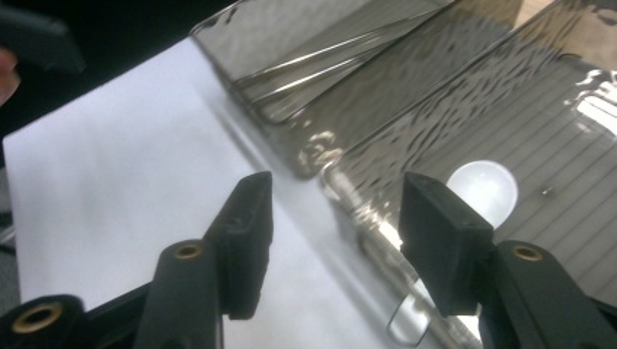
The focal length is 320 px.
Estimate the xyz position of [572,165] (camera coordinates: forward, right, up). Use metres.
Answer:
(0.224, 0.189, 0.007)

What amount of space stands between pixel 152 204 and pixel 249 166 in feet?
0.311

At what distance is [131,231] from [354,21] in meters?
0.316

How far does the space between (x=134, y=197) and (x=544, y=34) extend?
363mm

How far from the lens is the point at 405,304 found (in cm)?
16.7

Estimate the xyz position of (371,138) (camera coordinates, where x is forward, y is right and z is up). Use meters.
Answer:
(0.185, 0.037, 0.021)

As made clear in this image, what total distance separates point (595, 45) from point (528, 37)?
0.086m

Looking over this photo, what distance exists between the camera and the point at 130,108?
1.181ft

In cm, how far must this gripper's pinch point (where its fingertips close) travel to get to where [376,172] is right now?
11.2

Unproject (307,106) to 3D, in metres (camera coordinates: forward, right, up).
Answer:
(0.203, 0.000, 0.043)

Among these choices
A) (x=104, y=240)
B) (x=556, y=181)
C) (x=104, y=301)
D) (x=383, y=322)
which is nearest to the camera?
(x=383, y=322)

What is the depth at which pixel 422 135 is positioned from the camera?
0.733 ft

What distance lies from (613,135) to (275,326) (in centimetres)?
27.7

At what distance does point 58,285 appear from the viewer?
0.854 ft

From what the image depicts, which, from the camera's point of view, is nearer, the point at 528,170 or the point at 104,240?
the point at 528,170

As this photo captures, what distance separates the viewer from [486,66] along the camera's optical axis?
0.698 feet

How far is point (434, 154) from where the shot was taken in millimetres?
250

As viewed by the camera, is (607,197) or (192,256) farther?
(607,197)

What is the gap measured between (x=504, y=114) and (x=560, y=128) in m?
0.040

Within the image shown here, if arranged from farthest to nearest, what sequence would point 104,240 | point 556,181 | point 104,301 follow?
point 104,240
point 104,301
point 556,181

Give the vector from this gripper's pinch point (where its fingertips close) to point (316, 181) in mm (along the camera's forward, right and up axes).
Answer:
(150, -2, 1)

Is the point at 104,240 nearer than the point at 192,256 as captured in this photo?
No

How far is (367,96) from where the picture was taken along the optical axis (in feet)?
0.754

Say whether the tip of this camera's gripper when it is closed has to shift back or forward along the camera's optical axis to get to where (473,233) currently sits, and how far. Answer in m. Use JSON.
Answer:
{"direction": "back", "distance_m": 0.045}

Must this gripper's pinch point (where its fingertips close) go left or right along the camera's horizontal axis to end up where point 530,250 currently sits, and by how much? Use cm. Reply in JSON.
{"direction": "right", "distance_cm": 3.7}

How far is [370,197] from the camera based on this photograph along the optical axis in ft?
0.787

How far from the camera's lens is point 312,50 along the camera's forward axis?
346 mm
